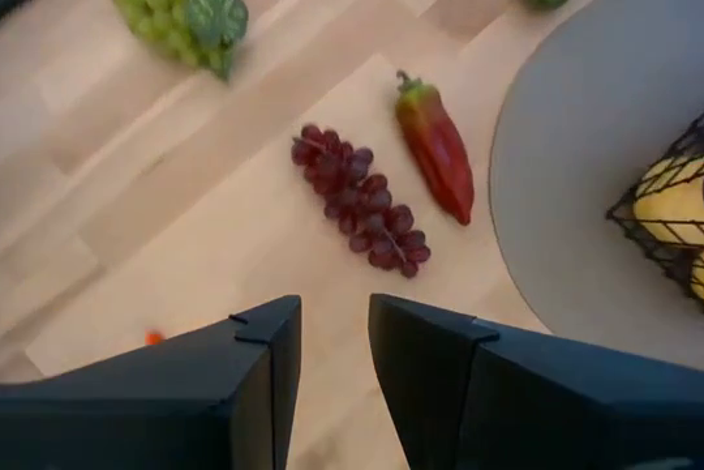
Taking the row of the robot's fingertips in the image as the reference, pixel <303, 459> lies below it.
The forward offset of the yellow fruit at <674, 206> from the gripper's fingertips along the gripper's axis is 0.243 meters.
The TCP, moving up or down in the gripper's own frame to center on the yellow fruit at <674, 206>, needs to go 0.039 meters down.
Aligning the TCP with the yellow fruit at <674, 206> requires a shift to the right.
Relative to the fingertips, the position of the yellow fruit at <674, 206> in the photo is higher.
